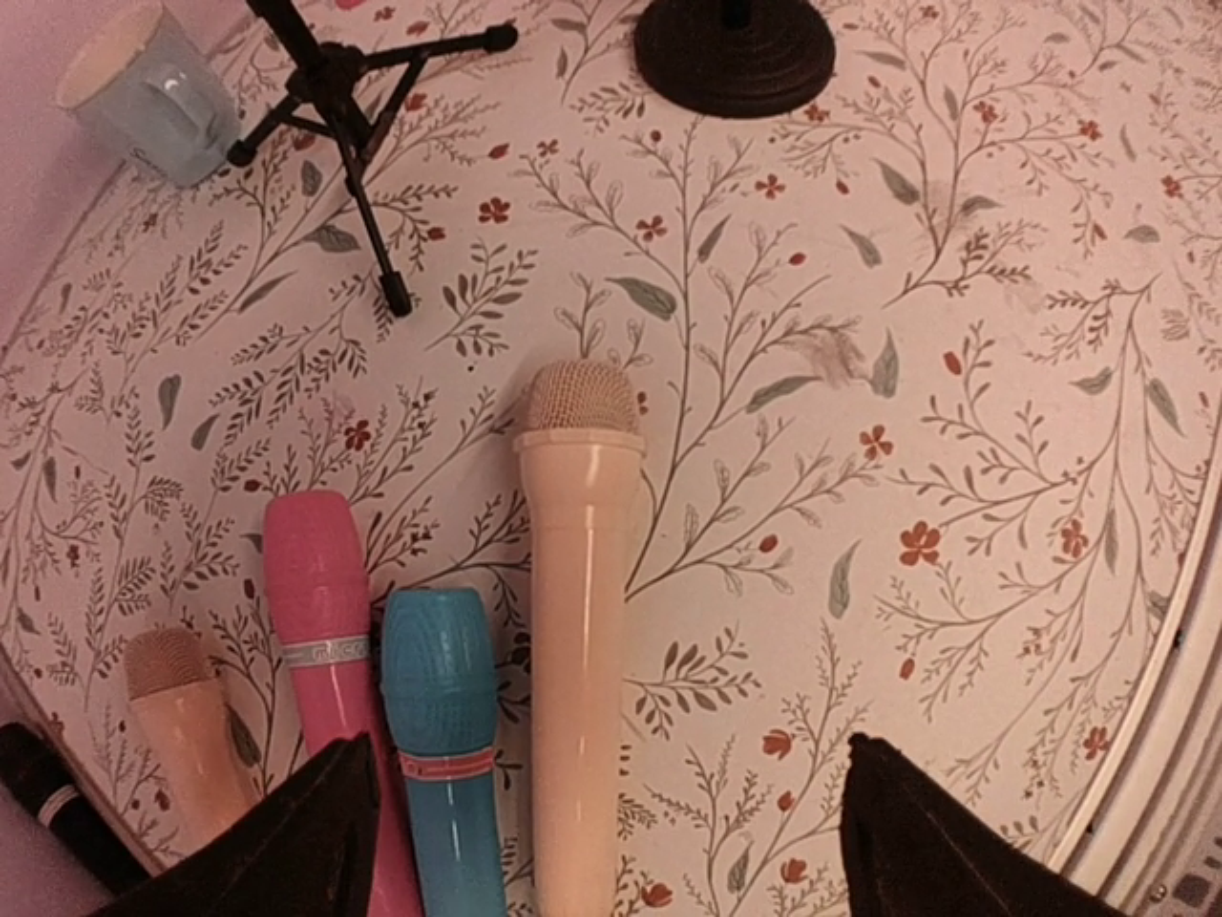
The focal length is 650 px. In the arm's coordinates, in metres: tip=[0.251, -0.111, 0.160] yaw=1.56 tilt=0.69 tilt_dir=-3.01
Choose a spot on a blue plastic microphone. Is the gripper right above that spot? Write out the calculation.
Blue plastic microphone: at (440, 669)
Going straight down, the gripper lands at: (653, 676)
Gap right in the picture ≈ -0.073 m
Gap up in the picture ≈ 0.004 m
Picture right, in the arm's axes = (cos(yaw), sin(yaw)) = (cos(1.56), sin(1.56)) = (0.011, 1.000)
Picture up, in the arm's axes = (-sin(yaw), cos(yaw)) = (-1.000, 0.011)
Move = gap right * picture right + gap up * picture up = -0.073 * (0.011, 1.000) + 0.004 * (-1.000, 0.011) = (-0.005, -0.073) m
New position = tip + move = (0.251, -0.111) + (-0.005, -0.073) = (0.246, -0.184) m
Length of the move = sqrt((-0.005)^2 + (-0.073)^2) = 0.073 m
Lined up (within 0.02 m)? 0.073 >= 0.02, so no
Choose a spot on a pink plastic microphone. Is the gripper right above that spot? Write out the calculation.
Pink plastic microphone: at (316, 574)
Going straight down, the gripper lands at: (653, 676)
Gap right in the picture ≈ -0.127 m
Gap up in the picture ≈ 0.037 m
Picture right, in the arm's axes = (cos(yaw), sin(yaw)) = (cos(1.56), sin(1.56)) = (0.011, 1.000)
Picture up, in the arm's axes = (-sin(yaw), cos(yaw)) = (-1.000, 0.011)
Move = gap right * picture right + gap up * picture up = -0.127 * (0.011, 1.000) + 0.037 * (-1.000, 0.011) = (-0.038, -0.127) m
New position = tip + move = (0.251, -0.111) + (-0.038, -0.127) = (0.213, -0.238) m
Length of the move = sqrt((-0.038)^2 + (-0.127)^2) = 0.133 m
Lined up (within 0.02 m)? 0.133 >= 0.02, so no
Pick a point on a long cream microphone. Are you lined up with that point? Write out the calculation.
Long cream microphone: at (579, 447)
Going straight down, the gripper lands at: (653, 676)
Gap right in the picture ≈ -0.022 m
Gap up in the picture ≈ 0.082 m
Picture right, in the arm's axes = (cos(yaw), sin(yaw)) = (cos(1.56), sin(1.56)) = (0.011, 1.000)
Picture up, in the arm's axes = (-sin(yaw), cos(yaw)) = (-1.000, 0.011)
Move = gap right * picture right + gap up * picture up = -0.022 * (0.011, 1.000) + 0.082 * (-1.000, 0.011) = (-0.082, -0.021) m
New position = tip + move = (0.251, -0.111) + (-0.082, -0.021) = (0.169, -0.132) m
Length of the move = sqrt((-0.082)^2 + (-0.021)^2) = 0.085 m
Lined up (within 0.02 m)? 0.085 >= 0.02, so no
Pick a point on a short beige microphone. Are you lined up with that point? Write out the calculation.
Short beige microphone: at (176, 692)
Going straight down, the gripper lands at: (653, 676)
Gap right in the picture ≈ -0.201 m
Gap up in the picture ≈ -0.020 m
Picture right, in the arm's axes = (cos(yaw), sin(yaw)) = (cos(1.56), sin(1.56)) = (0.011, 1.000)
Picture up, in the arm's axes = (-sin(yaw), cos(yaw)) = (-1.000, 0.011)
Move = gap right * picture right + gap up * picture up = -0.201 * (0.011, 1.000) + (-0.020) * (-1.000, 0.011) = (0.018, -0.201) m
New position = tip + move = (0.251, -0.111) + (0.018, -0.201) = (0.269, -0.312) m
Length of the move = sqrt(0.018^2 + (-0.201)^2) = 0.202 m
Lined up (within 0.02 m)? 0.202 >= 0.02, so no
